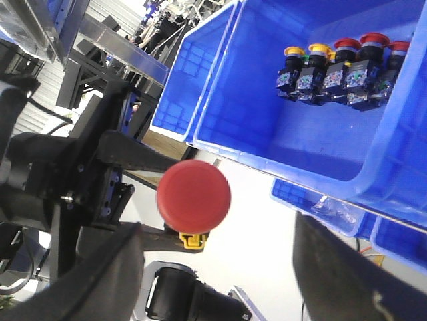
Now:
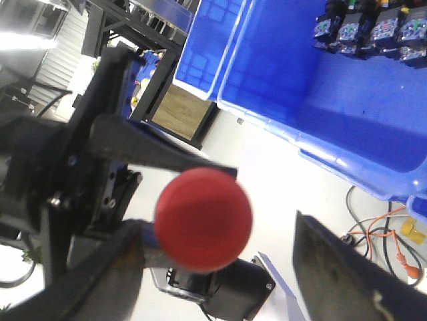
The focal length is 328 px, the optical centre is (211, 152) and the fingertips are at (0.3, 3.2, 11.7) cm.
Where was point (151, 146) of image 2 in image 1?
[148, 154]
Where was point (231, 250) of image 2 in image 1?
[216, 216]
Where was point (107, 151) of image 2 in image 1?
[113, 158]
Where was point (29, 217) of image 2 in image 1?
[44, 212]
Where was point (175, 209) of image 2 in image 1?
[173, 188]
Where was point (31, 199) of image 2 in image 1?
[49, 195]
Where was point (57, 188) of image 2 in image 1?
[70, 188]
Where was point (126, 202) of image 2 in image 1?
[121, 208]
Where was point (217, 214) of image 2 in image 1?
[202, 192]
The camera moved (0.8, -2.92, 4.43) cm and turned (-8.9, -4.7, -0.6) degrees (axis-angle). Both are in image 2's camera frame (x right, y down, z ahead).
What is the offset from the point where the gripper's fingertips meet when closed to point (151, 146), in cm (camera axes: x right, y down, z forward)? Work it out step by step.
Match in image 1: (148, 154)
Lens distortion: small
Without the rotation = (148, 154) rotated by (8.9, 4.7, 0.6) degrees = (175, 102)
Disparity in y = 102 - 146 = -44 px
Pixels from centre = 102 - 152 = -50 px
Depth = (focal length * move down - pixels from centre * move ahead) / disparity = (328 * (-2.92) - (-50) * 4.43) / (-44) = (-957.76 - (-221.5)) / (-44) = -736.26 / (-44) = 16.7 cm
Right of the camera = (x - centre x) * depth / focal length = (151 - 211) * 16.7 / 328 = -3.1 cm
Down from the camera = (y - centre y) * depth / focal length = (146 - 152) * 16.7 / 328 = -0.3 cm
Offset = (right, down, depth) - fingertips = (-3.1, -0.3, 16.7) - (0.3, 3.2, 11.7) = (-3.4, -3.5, 5.0) cm
Would closing now pinch that exact spot? no
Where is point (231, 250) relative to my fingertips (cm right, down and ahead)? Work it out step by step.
Match in image 1: (216, 216)
Lens distortion: small
Without the rotation = (216, 216) rotated by (8.9, 4.7, 0.6) degrees = (242, 165)
Disparity in y = 165 - 250 = -85 px
Pixels from centre = 165 - 152 = 13 px
Depth = (focal length * move down - pixels from centre * move ahead) / disparity = (328 * (-2.92) - 13 * 4.43) / (-85) = (-957.76 - 57.59) / (-85) = -1015.35 / (-85) = 11.9 cm
Right of the camera = (x - centre x) * depth / focal length = (231 - 211) * 11.9 / 328 = 0.7 cm
Down from the camera = (y - centre y) * depth / focal length = (250 - 152) * 11.9 / 328 = 3.6 cm
Offset = (right, down, depth) - fingertips = (0.7, 3.6, 11.9) - (0.3, 3.2, 11.7) = (0.4, 0.4, 0.2) cm
Would closing now pinch that exact spot? yes
